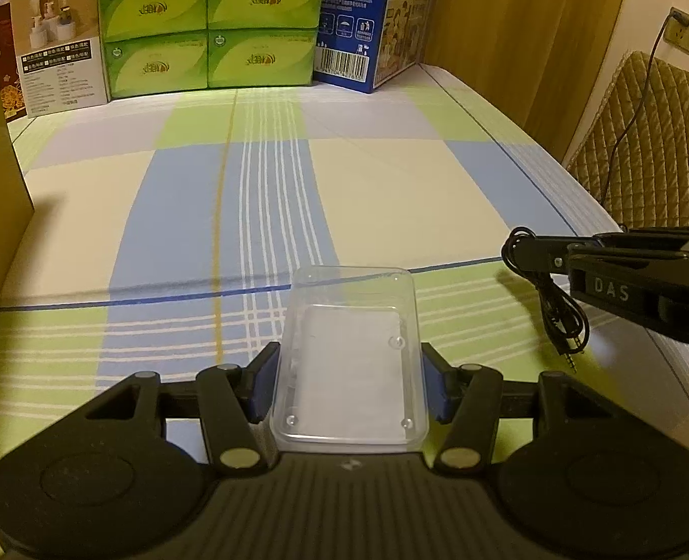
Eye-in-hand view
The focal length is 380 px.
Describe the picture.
A black gripper holds a clear plastic container over a table with a checked cloth, with green packages and boxes at the back and a coiled black cable hanging on the right.
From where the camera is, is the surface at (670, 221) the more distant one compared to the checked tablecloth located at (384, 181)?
Yes
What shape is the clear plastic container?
It is rectangular with rounded corners.
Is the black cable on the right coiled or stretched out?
Coiled up
